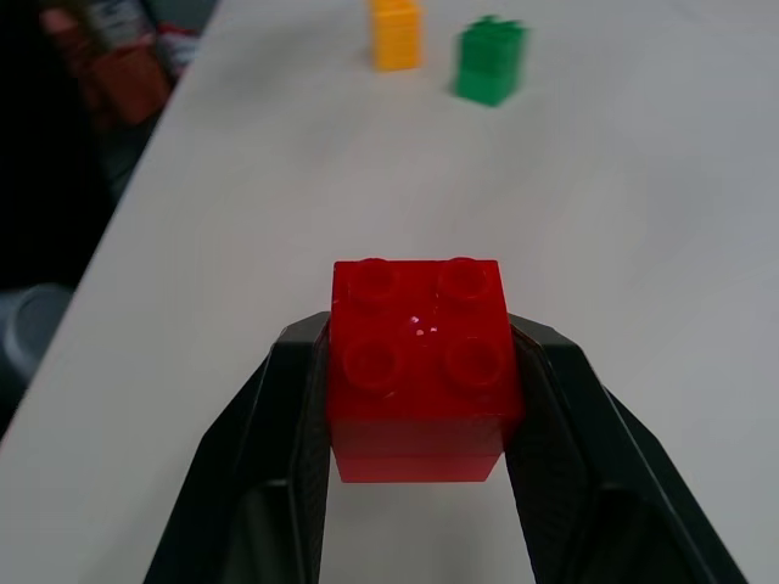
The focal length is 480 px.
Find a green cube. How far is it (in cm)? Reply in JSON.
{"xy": [491, 43], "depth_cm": 26.9}
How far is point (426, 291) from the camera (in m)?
0.087
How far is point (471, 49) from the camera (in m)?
0.277
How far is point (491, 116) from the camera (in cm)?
28.3
